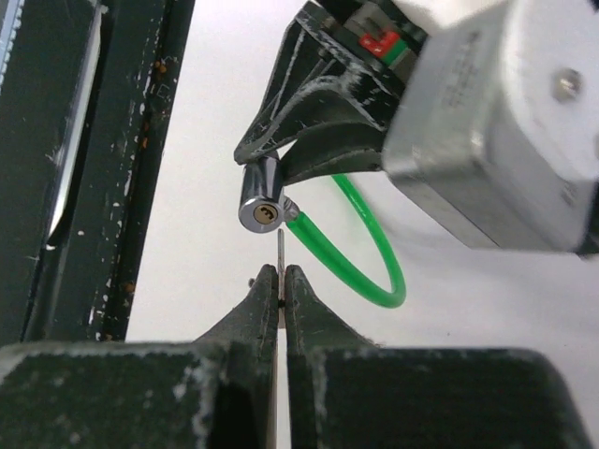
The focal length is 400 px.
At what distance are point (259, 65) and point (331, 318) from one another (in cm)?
37.8

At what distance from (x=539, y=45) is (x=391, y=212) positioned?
38.4 centimetres

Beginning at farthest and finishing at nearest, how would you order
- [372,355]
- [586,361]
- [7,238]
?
[586,361], [7,238], [372,355]

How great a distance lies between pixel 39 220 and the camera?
332 millimetres

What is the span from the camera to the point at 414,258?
45.0cm

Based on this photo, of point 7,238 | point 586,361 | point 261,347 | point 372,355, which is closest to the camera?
point 372,355

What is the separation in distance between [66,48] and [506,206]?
15.99 inches

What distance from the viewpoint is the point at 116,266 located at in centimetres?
35.5

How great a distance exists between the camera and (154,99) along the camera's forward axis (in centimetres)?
38.0

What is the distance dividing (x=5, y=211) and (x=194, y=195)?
15.8 cm

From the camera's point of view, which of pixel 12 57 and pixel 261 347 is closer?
pixel 261 347

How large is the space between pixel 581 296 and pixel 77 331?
1.901 ft

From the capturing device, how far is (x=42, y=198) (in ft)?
1.099

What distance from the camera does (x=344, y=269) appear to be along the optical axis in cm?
23.3

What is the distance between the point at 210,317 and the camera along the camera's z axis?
374mm

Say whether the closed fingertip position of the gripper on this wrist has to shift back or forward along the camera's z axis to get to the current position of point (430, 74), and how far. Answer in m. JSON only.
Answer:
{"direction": "back", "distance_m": 0.063}

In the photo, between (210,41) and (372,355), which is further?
(210,41)

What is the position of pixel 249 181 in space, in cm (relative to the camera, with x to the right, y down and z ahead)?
(-2.5, -2.1, 19.8)

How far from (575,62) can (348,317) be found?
0.367m

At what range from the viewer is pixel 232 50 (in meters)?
0.411

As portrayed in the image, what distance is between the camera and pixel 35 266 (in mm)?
327

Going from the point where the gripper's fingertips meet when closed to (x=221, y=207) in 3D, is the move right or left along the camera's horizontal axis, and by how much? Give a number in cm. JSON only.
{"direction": "left", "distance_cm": 6.9}

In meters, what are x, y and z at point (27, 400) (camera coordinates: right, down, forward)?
(-0.022, 0.014, 0.031)

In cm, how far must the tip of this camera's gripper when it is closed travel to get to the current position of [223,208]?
25.2

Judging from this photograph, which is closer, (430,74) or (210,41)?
(430,74)

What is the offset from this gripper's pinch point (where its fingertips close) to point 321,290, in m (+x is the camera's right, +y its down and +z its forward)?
(0.029, 0.049, 0.263)

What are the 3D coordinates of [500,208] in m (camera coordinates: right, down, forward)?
(0.037, -0.003, 0.076)
